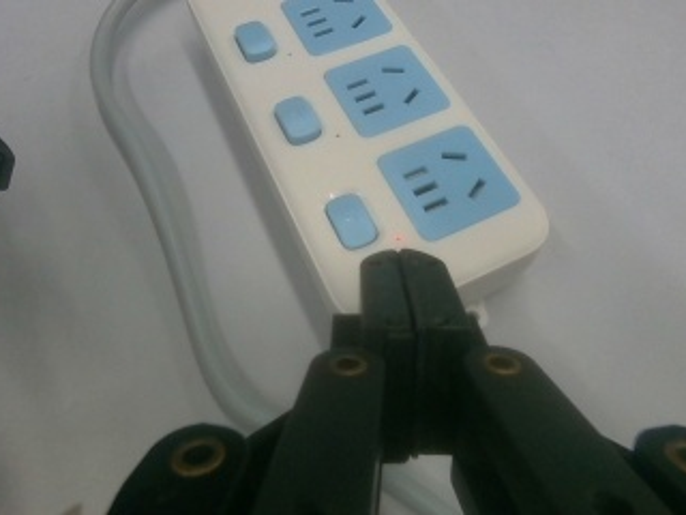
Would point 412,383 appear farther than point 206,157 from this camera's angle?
No

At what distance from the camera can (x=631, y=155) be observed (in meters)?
0.183

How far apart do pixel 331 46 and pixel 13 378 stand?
0.512ft

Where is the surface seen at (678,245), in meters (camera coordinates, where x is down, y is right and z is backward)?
(-0.004, 0.123, -0.166)

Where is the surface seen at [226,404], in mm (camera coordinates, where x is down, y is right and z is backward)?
(46, -36, -146)

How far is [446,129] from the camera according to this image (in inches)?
6.03

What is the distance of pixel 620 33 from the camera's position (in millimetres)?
212

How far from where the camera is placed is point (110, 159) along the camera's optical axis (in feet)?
0.616

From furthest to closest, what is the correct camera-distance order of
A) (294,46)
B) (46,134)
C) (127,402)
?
(46,134) > (294,46) > (127,402)

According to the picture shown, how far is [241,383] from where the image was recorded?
0.487 feet

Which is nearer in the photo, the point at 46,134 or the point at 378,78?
the point at 378,78

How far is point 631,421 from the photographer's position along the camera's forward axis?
0.142 metres

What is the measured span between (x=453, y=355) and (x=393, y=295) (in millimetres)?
16

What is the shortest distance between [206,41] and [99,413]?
0.135m

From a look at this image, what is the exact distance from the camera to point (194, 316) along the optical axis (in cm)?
15.7

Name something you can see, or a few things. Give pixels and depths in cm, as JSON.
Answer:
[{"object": "power strip", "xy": [376, 138], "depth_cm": 15.2}]

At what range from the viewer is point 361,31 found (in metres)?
0.174

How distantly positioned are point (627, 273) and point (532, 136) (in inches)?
2.59
